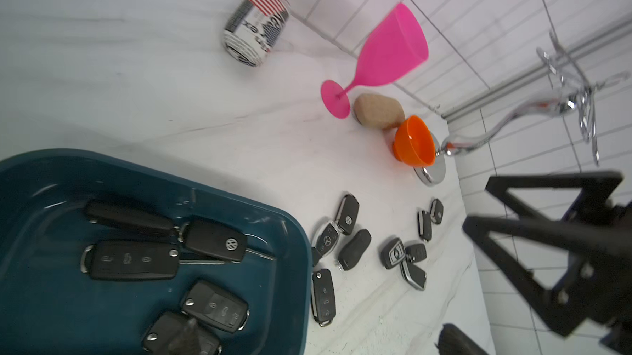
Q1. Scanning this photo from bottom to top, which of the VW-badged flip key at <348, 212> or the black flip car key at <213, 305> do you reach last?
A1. the VW-badged flip key

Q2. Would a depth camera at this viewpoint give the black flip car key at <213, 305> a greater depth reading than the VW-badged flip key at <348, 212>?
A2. no

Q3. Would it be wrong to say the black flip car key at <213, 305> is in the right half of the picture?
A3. yes

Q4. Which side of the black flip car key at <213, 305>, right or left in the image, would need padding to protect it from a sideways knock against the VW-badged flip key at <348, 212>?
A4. right

